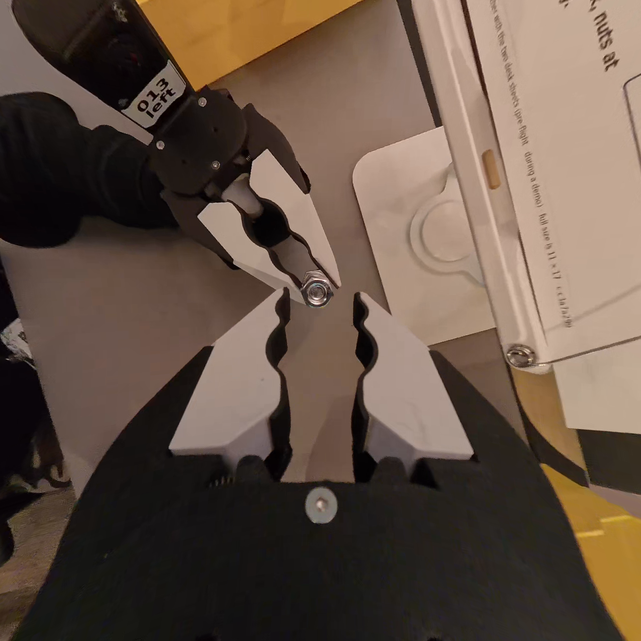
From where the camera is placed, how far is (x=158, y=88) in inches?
6.17

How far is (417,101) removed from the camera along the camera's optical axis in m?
0.299

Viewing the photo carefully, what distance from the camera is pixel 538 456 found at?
0.299m

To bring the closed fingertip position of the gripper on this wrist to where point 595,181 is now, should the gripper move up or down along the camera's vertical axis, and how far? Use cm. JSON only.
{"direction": "up", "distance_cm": 4.3}

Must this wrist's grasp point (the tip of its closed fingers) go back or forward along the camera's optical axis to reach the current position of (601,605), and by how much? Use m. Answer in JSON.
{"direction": "back", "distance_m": 0.111}

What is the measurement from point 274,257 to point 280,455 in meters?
0.251

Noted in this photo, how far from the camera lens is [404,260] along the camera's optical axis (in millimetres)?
303

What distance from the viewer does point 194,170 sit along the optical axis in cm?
18.1

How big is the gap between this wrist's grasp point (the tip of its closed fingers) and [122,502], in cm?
11.9

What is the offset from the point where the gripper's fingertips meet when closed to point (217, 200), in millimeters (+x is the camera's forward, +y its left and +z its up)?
(38, 74, 71)

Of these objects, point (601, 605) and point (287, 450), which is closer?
point (601, 605)

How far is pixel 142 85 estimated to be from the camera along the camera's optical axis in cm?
14.6

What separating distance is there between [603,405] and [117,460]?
184 millimetres

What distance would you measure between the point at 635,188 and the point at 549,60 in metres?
0.065

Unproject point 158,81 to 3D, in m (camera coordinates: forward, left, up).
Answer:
(0.153, 0.092, 0.135)

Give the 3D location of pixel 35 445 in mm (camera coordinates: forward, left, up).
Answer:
(375, 397, -175)

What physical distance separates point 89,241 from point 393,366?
43.0 cm

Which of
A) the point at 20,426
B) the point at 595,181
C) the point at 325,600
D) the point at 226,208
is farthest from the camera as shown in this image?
the point at 20,426

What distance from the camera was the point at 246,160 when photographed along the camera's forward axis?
18.0cm

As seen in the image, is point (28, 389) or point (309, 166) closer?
point (309, 166)

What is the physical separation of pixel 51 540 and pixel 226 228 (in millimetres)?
1844

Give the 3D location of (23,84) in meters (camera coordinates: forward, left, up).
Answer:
(0.348, 0.385, 0.305)

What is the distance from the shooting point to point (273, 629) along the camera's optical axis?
0.121 feet

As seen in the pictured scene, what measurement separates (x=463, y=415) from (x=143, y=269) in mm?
388

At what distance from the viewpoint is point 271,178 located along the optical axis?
17.9 centimetres

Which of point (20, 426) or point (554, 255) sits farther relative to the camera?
point (20, 426)

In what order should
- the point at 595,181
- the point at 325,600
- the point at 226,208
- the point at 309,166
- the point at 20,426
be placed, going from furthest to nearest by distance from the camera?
the point at 20,426 > the point at 309,166 > the point at 226,208 > the point at 595,181 > the point at 325,600
